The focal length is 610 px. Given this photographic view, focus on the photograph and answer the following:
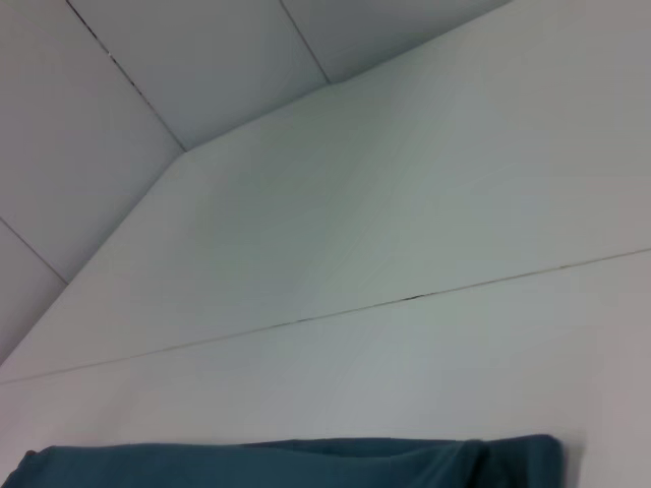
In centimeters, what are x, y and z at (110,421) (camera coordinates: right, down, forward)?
(-20.9, 16.6, 59.1)

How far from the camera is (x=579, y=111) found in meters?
0.548

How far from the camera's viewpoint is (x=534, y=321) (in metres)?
0.386

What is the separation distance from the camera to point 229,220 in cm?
82.9

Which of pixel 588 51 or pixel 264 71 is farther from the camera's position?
pixel 264 71

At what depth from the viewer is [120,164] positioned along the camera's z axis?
45.83 inches

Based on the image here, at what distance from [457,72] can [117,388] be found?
21.44 inches

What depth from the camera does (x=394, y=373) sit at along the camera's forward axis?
0.419 metres

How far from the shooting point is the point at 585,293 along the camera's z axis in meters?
0.381

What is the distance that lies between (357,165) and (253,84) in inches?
17.75

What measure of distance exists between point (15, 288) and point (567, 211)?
856 mm

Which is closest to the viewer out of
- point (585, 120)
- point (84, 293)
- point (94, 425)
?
point (585, 120)

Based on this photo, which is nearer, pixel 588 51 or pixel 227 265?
pixel 588 51

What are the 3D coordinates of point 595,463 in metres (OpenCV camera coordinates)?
(0.126, 0.103, 0.296)

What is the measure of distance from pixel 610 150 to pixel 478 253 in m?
0.129

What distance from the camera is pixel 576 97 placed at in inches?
22.47

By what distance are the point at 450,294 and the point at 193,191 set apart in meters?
0.667

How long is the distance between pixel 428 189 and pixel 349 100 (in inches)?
15.49

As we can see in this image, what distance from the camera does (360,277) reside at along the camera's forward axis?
537mm

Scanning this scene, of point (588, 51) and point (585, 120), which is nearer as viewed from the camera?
point (585, 120)

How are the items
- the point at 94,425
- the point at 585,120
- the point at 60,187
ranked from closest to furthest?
the point at 585,120, the point at 94,425, the point at 60,187

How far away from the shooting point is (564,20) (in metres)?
0.719

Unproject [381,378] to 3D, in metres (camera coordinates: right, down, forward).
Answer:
(0.035, 0.090, 0.422)
